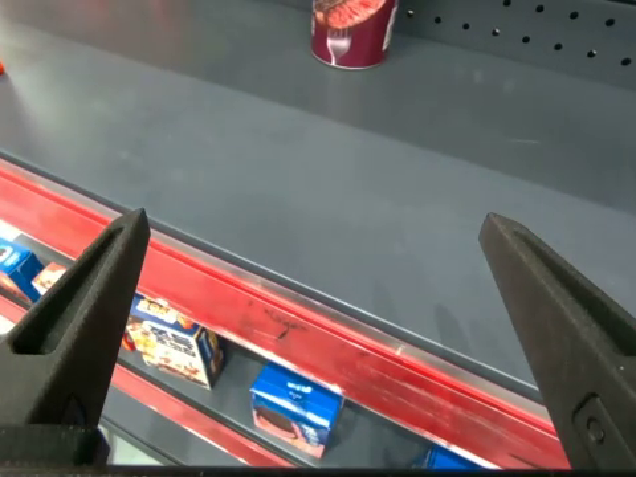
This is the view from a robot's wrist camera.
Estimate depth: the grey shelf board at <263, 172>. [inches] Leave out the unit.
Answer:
11.9
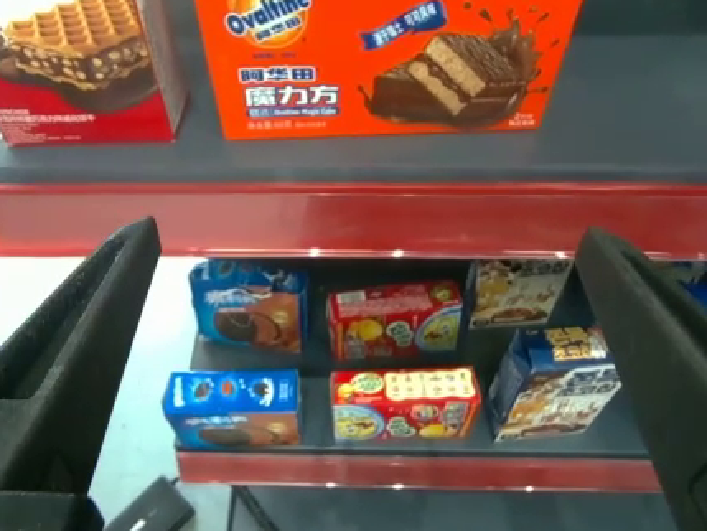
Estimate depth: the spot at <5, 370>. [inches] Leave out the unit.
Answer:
3.2
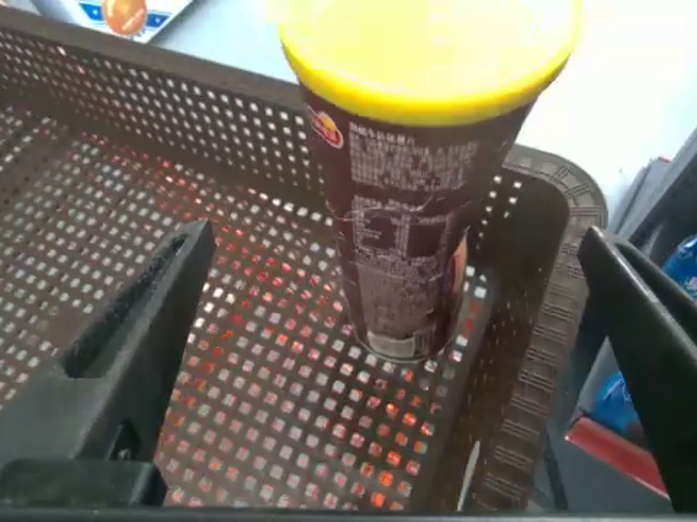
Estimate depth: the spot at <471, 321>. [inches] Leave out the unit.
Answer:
11.5
